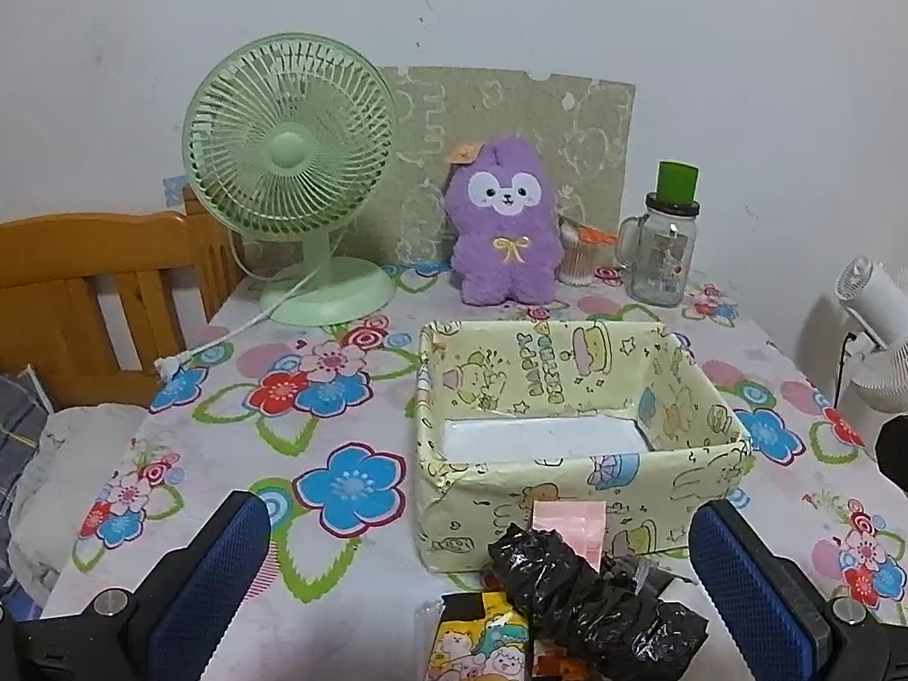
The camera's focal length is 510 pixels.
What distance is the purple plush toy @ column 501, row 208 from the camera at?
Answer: About 589 mm.
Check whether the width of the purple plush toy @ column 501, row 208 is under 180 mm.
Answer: yes
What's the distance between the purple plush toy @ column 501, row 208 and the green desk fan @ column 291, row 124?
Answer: Roughly 274 mm.
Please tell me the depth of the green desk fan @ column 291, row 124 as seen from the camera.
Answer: The depth is 402 mm.
